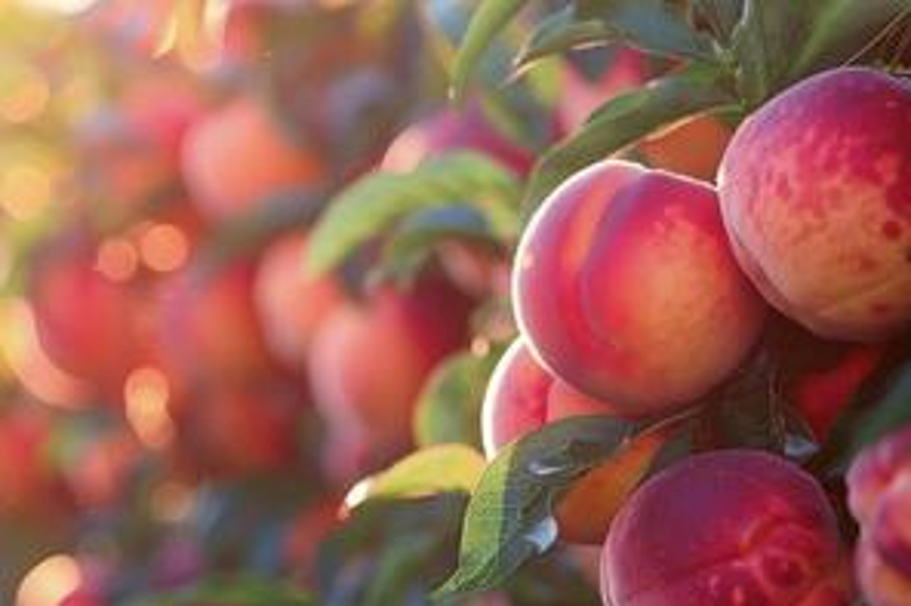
(1) How far off is the green leaf at <626, 127> from whoever took this picture? I need it in centimetres. Digits only.
Solution: 103.0
(2) How far off is the peach at <841, 204> from whoever took this picture? I need it in centimetres. Digits only.
Solution: 92.9
(3) How far off is point <598, 432> from whoever took this picture? I need it in centimetres. Digits only.
Solution: 99.7
